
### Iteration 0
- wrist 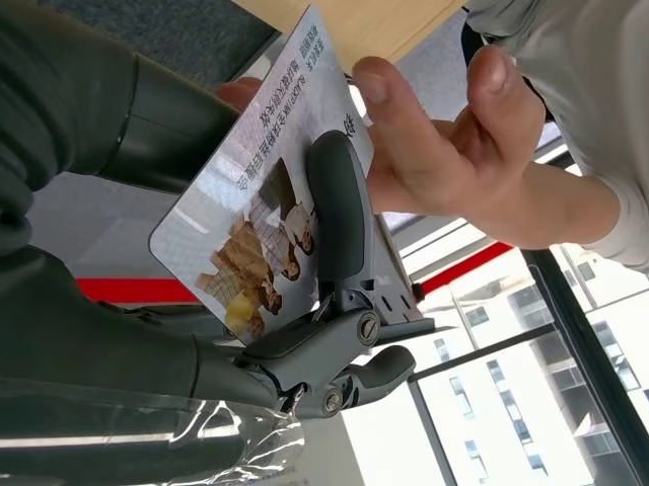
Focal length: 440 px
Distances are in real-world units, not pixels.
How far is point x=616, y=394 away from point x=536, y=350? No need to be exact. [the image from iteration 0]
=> Around 0.6 metres
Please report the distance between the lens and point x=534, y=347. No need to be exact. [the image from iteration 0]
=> Around 3.2 metres

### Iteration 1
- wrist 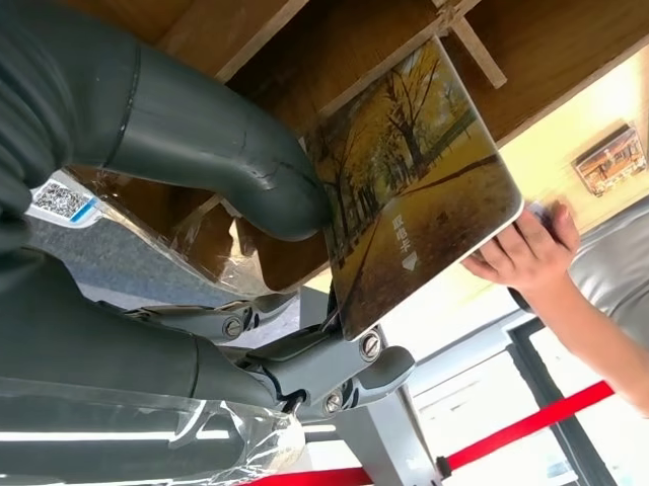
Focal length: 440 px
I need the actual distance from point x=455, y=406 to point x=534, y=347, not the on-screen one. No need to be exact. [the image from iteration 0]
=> Around 0.8 metres
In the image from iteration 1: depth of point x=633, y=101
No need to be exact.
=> Around 0.4 metres
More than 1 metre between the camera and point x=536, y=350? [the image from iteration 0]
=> Yep
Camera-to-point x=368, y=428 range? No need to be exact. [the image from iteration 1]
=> Around 1.2 metres
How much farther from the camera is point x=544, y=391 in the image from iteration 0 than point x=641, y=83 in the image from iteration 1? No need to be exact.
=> 2.7 metres
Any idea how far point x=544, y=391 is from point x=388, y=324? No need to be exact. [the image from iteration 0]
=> Around 2.6 metres
